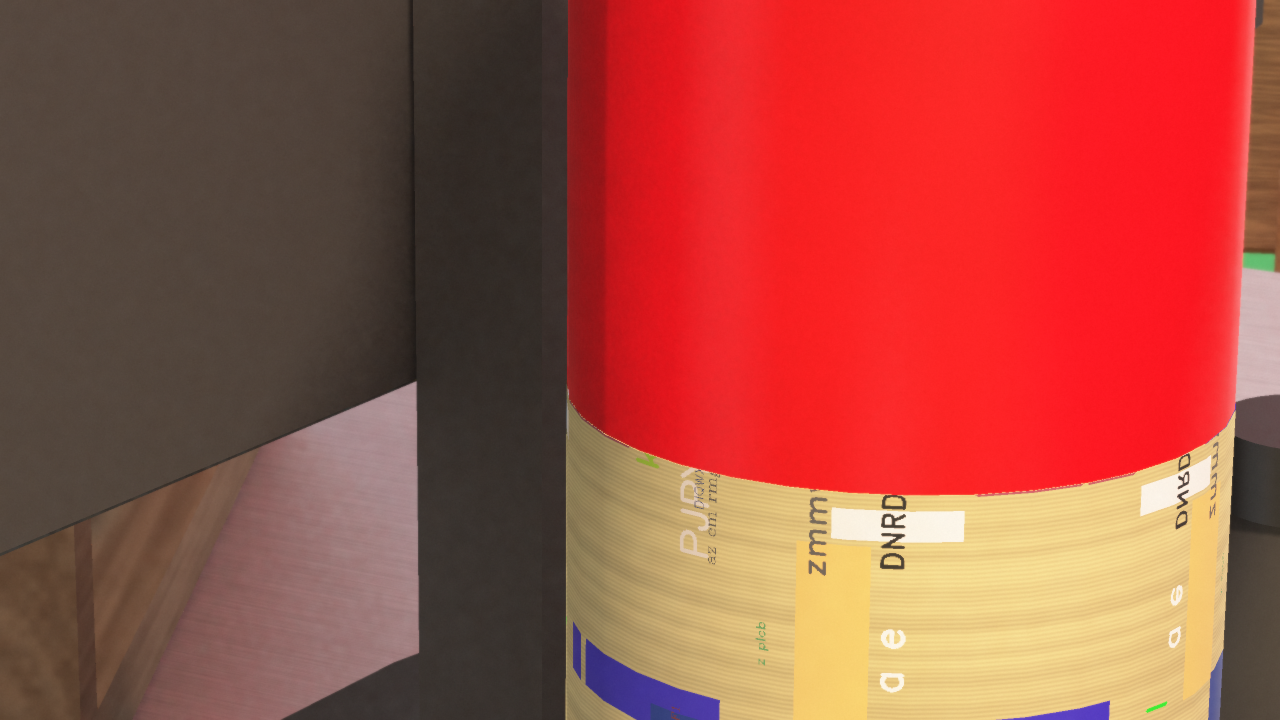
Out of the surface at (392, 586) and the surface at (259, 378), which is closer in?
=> The surface at (259, 378)
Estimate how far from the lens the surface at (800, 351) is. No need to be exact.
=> Roughly 509mm
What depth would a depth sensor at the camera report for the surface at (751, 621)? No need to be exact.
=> Roughly 521mm
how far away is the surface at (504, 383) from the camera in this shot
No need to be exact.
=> Roughly 676mm
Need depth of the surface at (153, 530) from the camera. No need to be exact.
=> Roughly 910mm
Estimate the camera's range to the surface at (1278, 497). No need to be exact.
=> Roughly 657mm
